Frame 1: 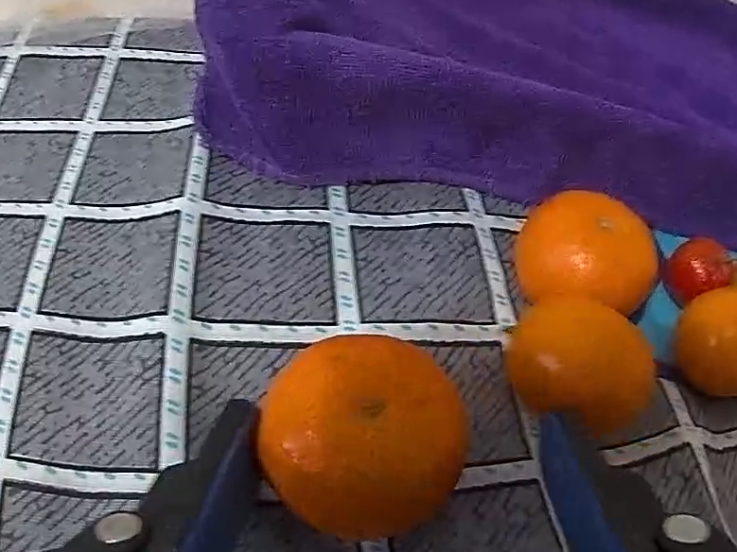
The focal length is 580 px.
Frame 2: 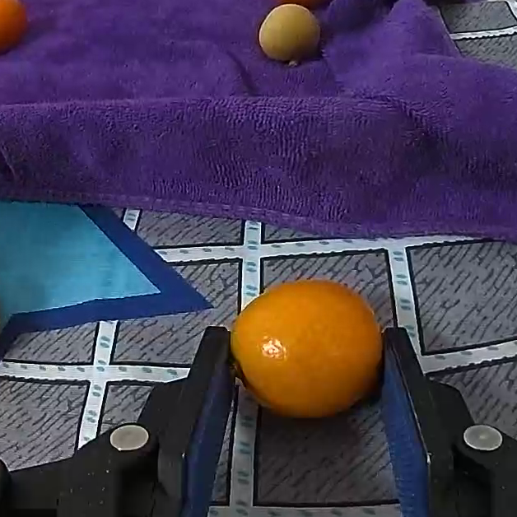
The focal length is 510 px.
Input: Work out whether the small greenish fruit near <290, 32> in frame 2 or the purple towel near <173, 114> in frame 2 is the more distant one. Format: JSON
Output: {"value": "small greenish fruit"}
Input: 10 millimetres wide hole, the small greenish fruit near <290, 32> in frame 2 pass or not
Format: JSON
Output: {"value": false}
